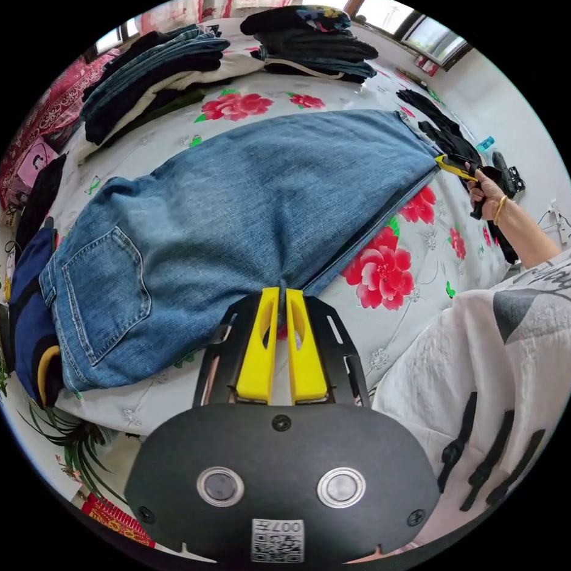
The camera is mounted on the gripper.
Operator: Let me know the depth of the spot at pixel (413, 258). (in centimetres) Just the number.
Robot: 25.3
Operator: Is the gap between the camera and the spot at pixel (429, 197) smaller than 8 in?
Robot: no
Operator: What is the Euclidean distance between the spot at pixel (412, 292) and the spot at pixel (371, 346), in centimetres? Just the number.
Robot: 12.2
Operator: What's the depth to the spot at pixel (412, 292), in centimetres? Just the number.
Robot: 24.3
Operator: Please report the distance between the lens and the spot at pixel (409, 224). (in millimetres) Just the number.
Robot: 260
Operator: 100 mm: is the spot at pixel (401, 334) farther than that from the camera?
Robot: yes
